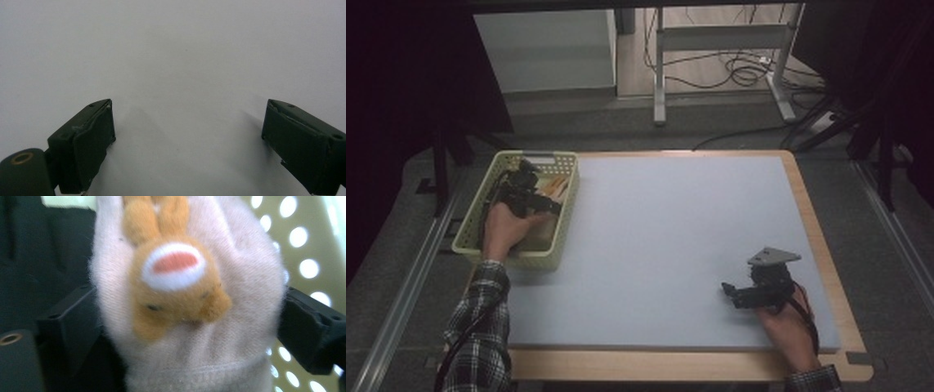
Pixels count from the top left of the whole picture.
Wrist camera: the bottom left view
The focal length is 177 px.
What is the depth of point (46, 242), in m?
0.101
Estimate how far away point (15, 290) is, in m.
0.092
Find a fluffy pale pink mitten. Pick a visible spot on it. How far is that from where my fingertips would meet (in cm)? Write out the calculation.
Where the fingertips would meet: pixel (189, 304), depth ≈ 11.2 cm
Fluffy pale pink mitten: pixel (228, 331), depth ≈ 7.7 cm
Forward = object depth - fingertip depth = 7.7 - 11.2 = -3.5 cm
Right of the fingertips ≈ 1.4 cm
Down from the fingertips ≈ 1.0 cm
Straight-line distance = √(forward² + right² + down²) = √((-3.5)² + 1.4² + 1.0²) = 3.9 cm
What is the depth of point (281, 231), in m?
0.082
